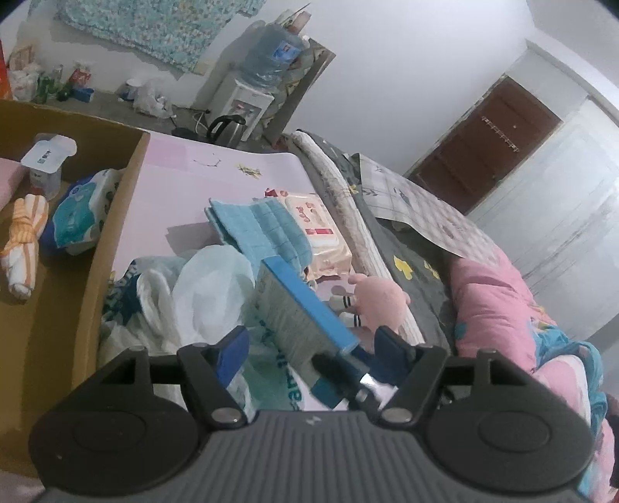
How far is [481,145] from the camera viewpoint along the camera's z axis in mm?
2254

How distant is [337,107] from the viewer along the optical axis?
6.219 ft

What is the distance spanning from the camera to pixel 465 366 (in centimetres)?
8.2

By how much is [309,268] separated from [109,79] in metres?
1.658

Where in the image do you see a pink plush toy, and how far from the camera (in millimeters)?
[381,295], 446 millimeters

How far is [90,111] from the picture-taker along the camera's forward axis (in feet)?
3.220

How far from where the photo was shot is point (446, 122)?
2400mm

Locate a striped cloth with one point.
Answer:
[23,236]

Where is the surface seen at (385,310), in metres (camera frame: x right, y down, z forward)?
(0.112, 0.073, 0.434)

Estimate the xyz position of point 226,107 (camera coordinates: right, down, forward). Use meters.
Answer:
(-0.478, -0.865, 1.389)

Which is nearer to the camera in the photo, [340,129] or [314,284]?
[314,284]

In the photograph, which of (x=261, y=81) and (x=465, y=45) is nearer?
(x=261, y=81)

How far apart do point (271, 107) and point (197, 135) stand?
0.492 metres

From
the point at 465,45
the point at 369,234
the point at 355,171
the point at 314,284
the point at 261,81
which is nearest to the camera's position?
the point at 314,284

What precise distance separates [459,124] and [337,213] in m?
2.621

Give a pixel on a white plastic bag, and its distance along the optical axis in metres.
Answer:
[208, 286], 0.227 metres

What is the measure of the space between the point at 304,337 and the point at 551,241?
260.3 cm

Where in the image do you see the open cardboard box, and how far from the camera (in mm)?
[116,217], 209 mm

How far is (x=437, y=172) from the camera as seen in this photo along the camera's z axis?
8.526ft

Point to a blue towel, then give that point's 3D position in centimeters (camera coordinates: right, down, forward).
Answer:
[267,229], at (-6.7, -5.1, 42.3)

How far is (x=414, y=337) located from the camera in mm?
498

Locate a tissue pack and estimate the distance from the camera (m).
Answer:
(76, 208), 0.229 m

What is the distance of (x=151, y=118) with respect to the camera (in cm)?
124.2
